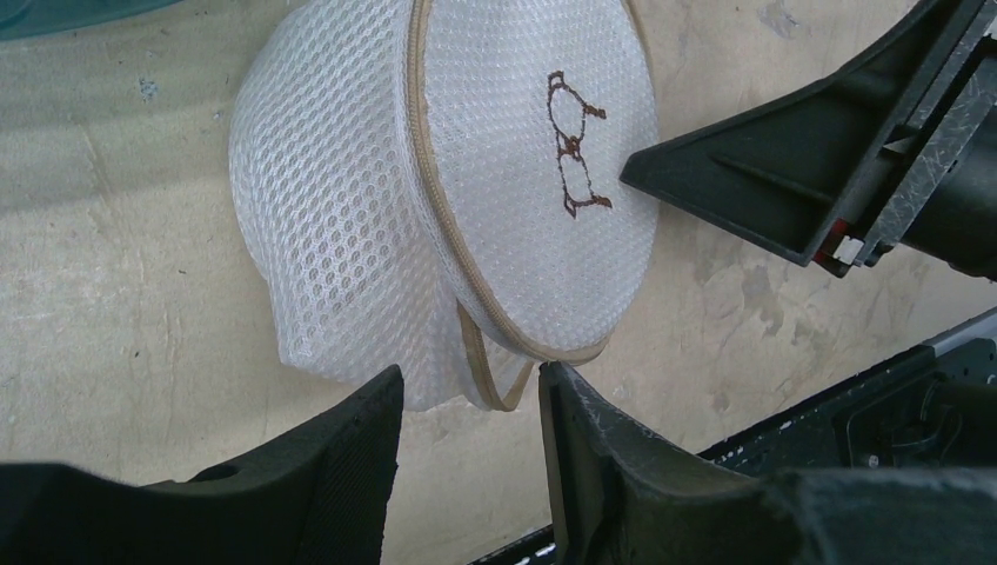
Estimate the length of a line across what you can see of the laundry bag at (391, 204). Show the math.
True span ≈ 17.3 cm
Opposite edges: (235, 204), (656, 204)
Apparent span = 656 - 235 = 421 px
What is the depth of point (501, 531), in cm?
24.4
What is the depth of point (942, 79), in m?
0.155
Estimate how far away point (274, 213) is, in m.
0.150
